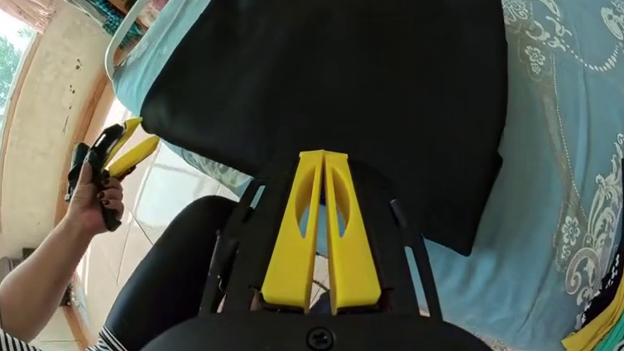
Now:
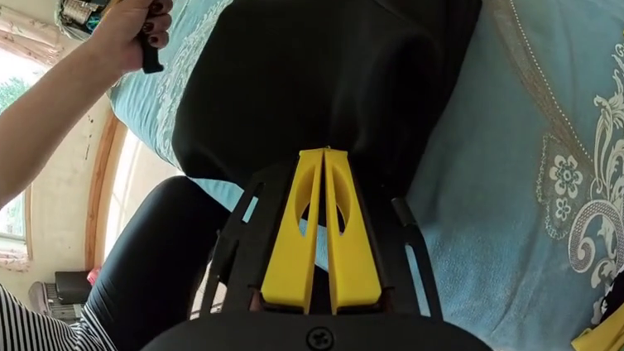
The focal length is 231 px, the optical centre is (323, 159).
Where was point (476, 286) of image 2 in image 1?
[510, 302]
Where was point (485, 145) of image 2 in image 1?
[526, 205]
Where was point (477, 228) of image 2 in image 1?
[515, 262]
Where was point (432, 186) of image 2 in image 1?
[490, 232]
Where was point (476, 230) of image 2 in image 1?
[514, 264]
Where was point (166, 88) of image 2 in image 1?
hidden
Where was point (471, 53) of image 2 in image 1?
[524, 130]
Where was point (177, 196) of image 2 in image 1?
[218, 212]
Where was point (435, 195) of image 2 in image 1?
[492, 239]
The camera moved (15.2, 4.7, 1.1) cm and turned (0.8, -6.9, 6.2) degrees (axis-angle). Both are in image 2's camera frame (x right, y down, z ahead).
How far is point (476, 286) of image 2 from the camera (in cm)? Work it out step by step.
Match in image 1: (510, 302)
Lens distortion: too large to triangulate
Estimated depth ≈ 16.5 cm
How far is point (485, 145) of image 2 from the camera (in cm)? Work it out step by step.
Match in image 1: (526, 205)
Lens distortion: too large to triangulate
Estimated depth ≈ 19.2 cm
